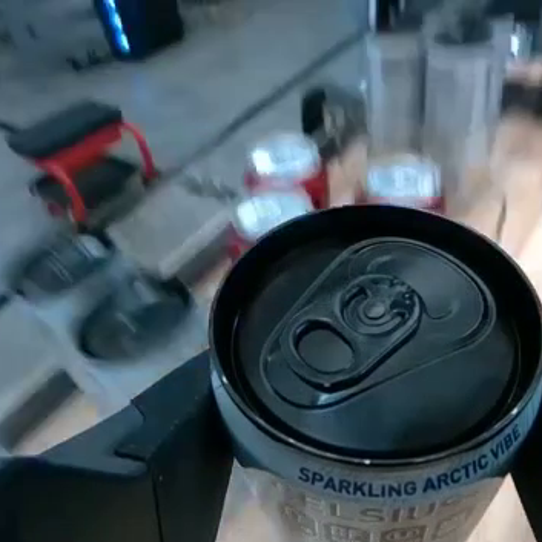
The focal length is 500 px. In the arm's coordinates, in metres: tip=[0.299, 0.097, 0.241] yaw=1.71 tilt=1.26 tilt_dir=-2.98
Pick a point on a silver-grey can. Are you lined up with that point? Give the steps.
Silver-grey can: at (375, 361)
Where the gripper would land if lowered straight down: (368, 367)
Gap right in the image ≈ 0.000 m
Gap up in the image ≈ -0.018 m
Image right, in the arm's axes = (cos(yaw), sin(yaw)) = (cos(1.71), sin(1.71)) = (-0.139, 0.990)
Image up, in the arm's axes = (-sin(yaw), cos(yaw)) = (-0.990, -0.139)
Move = gap right * image right + gap up * image up = 0.000 * (-0.139, 0.990) + (-0.018) * (-0.990, -0.139) = (0.018, 0.003) m
Goal = tip + move = (0.299, 0.097) + (0.018, 0.003) = (0.317, 0.100) m
Length of the move = sqrt(0.018^2 + 0.003^2) = 0.018 m
Lined up (within 0.02 m)? 0.018 < 0.02, so yes
